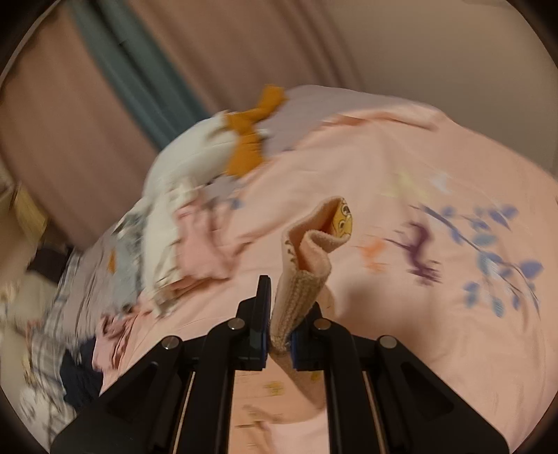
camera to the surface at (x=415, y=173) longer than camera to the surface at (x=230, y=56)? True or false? False
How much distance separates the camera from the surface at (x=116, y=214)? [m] The camera is 1.092 meters from the surface at (x=116, y=214).
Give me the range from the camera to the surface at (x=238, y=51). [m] Roughly 0.802 meters.
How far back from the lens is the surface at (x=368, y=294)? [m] It's roughly 0.277 meters from the lens.
